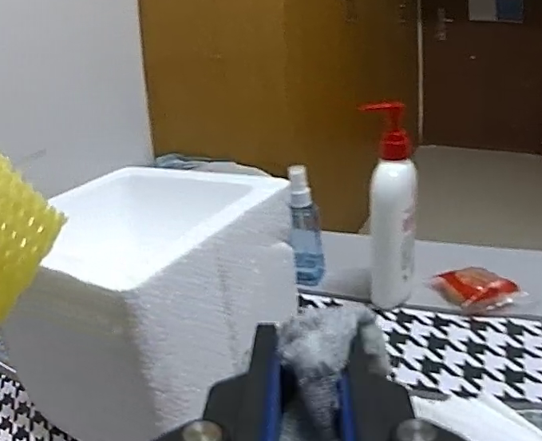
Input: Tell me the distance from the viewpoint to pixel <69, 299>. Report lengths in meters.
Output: Approximately 0.249 m
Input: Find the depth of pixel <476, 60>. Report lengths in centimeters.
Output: Approximately 346.1 cm
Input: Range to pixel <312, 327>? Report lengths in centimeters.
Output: Approximately 11.1 cm
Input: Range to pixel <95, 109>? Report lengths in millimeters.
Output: Approximately 1556 mm
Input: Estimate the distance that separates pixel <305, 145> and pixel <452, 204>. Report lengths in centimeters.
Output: Approximately 139.8 cm
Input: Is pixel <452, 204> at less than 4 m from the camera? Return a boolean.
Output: True
